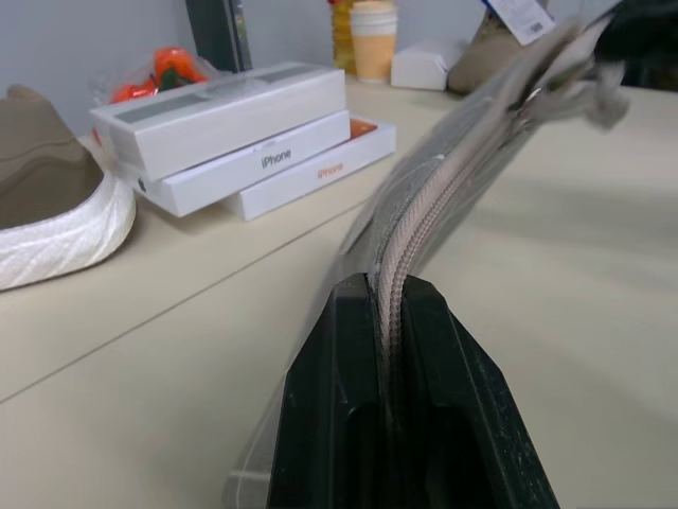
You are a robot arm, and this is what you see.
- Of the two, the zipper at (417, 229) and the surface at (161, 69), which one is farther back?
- the surface at (161, 69)
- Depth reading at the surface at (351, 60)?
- about 0.675 meters
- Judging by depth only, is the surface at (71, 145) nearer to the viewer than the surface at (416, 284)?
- no
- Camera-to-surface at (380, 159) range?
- about 0.391 meters
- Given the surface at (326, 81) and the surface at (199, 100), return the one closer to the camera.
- the surface at (199, 100)
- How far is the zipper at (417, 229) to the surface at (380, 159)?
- about 0.322 meters
